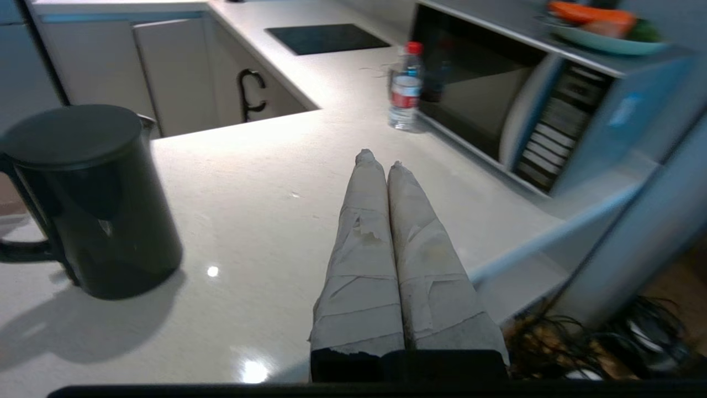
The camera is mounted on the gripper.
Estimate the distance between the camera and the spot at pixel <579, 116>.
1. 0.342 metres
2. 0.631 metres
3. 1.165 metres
2. 0.631 metres
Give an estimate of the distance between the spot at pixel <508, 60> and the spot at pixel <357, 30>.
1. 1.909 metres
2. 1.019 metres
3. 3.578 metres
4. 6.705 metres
2. 1.019 metres
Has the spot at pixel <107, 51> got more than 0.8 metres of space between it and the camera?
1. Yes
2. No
1. Yes
